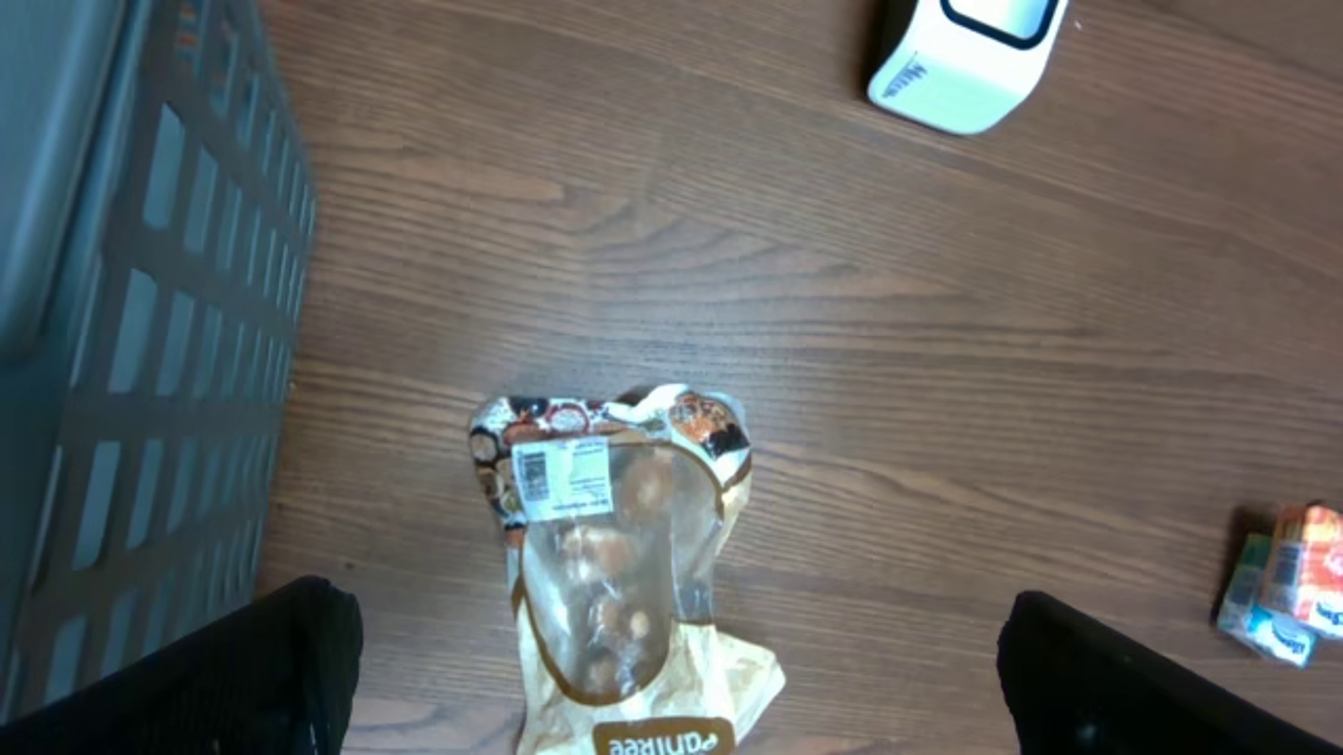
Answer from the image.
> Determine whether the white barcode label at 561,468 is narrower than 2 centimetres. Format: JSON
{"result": false}
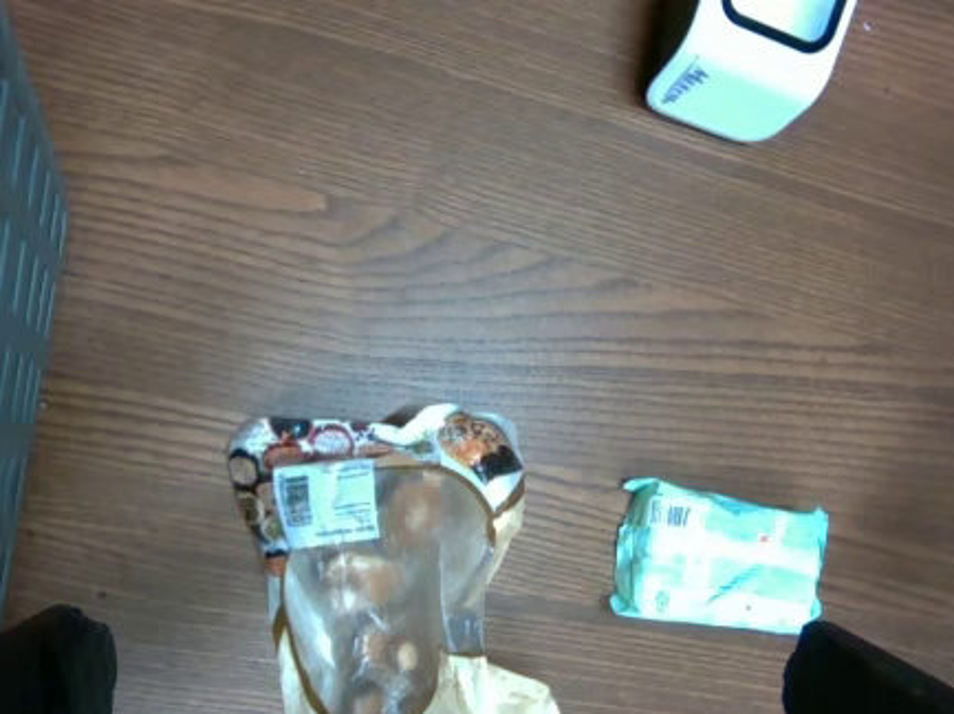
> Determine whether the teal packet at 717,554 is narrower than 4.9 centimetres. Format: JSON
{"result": false}
